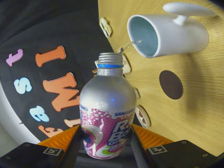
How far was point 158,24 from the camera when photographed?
7.5 centimetres

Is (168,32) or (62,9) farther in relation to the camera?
(62,9)

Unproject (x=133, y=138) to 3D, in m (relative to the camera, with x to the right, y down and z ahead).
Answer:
(0.026, 0.070, 0.110)

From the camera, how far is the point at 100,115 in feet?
0.320

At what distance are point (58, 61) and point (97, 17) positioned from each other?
535 mm

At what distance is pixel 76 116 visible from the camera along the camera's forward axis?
971 millimetres

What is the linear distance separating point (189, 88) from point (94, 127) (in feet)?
0.636

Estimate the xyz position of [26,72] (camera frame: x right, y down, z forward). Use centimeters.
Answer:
(-77.4, -12.4, 79.1)

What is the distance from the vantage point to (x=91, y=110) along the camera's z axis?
99 millimetres

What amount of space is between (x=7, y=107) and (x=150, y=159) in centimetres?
169.8

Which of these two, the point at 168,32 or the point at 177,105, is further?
the point at 177,105

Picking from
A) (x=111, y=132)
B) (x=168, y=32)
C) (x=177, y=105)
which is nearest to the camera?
(x=168, y=32)

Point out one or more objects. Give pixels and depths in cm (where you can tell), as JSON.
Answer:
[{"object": "white mug", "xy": [170, 37], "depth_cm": 7.9}, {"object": "wooden table", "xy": [221, 103]}, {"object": "silver bottle", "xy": [108, 97], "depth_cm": 9.7}, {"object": "dark round coaster", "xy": [170, 84]}]

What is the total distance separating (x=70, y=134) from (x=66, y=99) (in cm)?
88.5

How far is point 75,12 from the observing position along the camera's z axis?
0.712 m

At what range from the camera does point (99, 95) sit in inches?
3.84

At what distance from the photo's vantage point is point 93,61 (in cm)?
86.0

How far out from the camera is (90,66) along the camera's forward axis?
0.868 m
